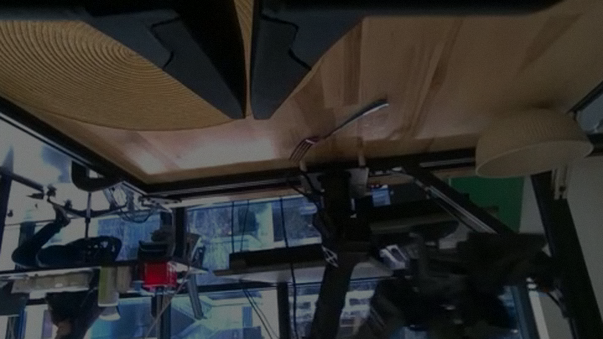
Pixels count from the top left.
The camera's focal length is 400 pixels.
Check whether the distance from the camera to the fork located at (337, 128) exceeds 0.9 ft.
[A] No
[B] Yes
[B] Yes

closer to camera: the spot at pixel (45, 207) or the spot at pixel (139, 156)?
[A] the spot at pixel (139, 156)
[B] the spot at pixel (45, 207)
[A] the spot at pixel (139, 156)

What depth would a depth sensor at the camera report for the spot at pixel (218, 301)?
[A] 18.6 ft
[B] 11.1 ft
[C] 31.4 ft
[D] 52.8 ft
[B] 11.1 ft

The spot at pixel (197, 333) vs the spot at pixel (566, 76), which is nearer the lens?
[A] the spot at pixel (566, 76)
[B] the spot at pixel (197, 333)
[A] the spot at pixel (566, 76)

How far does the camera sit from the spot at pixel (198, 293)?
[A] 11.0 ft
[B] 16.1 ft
[A] 11.0 ft

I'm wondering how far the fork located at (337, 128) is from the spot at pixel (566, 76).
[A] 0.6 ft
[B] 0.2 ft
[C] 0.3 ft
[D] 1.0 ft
[D] 1.0 ft

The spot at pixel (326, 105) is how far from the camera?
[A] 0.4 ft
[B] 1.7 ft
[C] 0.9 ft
[B] 1.7 ft

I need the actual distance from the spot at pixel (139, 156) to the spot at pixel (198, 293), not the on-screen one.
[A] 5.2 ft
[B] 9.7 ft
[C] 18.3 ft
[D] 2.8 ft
[B] 9.7 ft

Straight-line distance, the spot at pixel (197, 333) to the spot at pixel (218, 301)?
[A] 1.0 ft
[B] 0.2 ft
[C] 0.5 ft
[A] 1.0 ft

